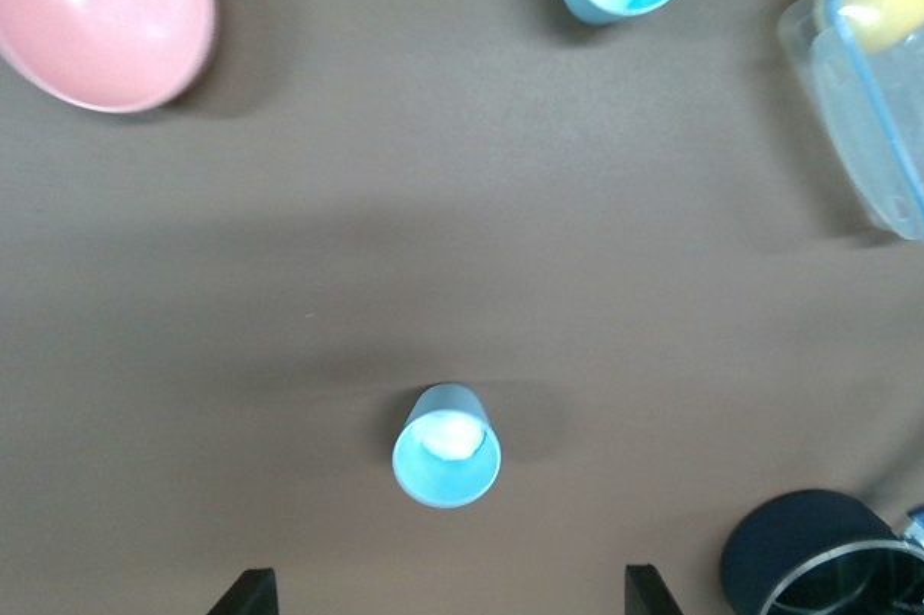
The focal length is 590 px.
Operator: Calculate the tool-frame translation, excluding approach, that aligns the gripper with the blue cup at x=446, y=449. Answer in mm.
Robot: 24 millimeters left, 51 millimeters down
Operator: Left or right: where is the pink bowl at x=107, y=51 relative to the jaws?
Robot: left
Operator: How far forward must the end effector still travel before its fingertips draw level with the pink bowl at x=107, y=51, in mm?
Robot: ~257 millimeters
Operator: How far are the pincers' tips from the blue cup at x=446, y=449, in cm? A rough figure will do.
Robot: ~32 centimeters
